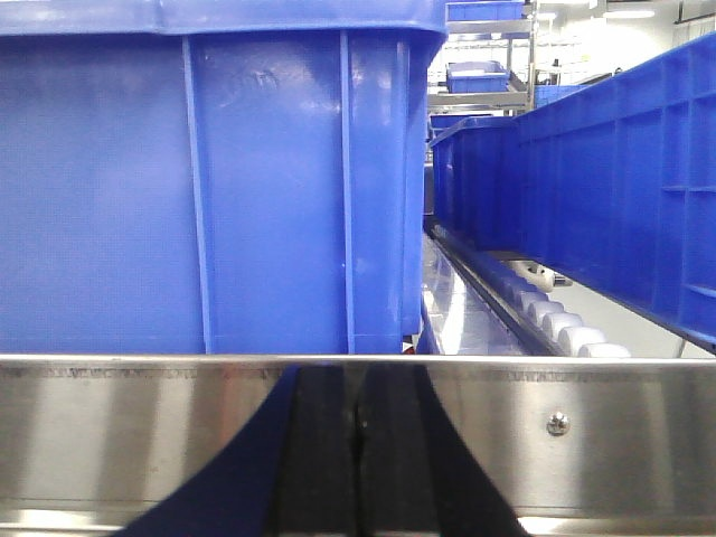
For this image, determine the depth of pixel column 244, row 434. I'd estimate 0.087 m.
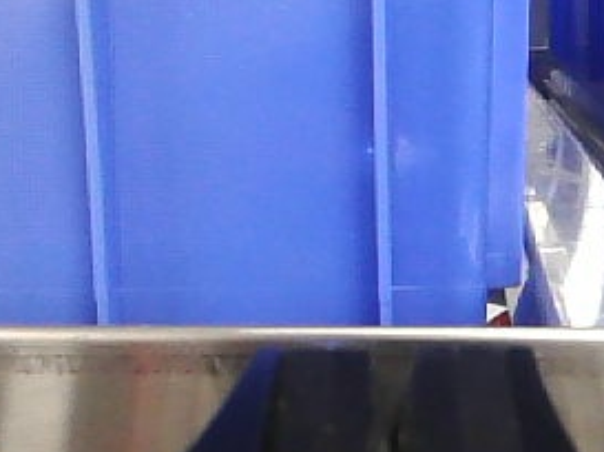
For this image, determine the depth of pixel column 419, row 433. I'd estimate 0.095 m.
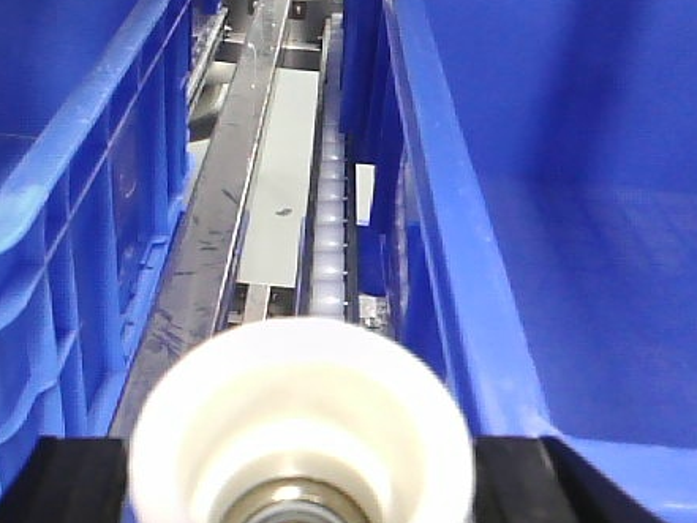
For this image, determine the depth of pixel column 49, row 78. I'd estimate 0.578 m.
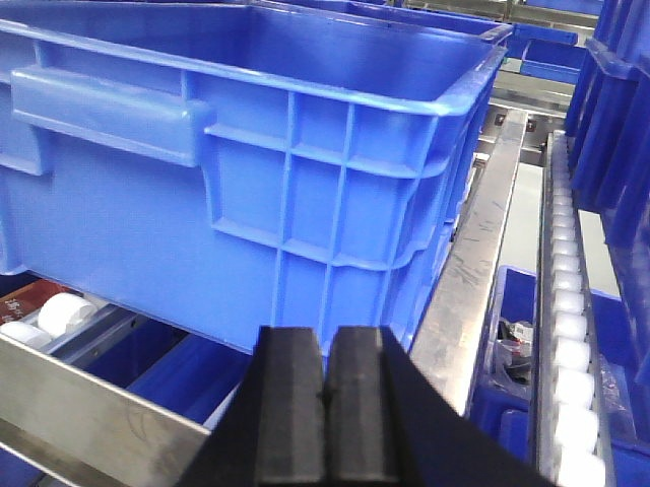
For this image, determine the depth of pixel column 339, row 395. I'd estimate 0.089 m.
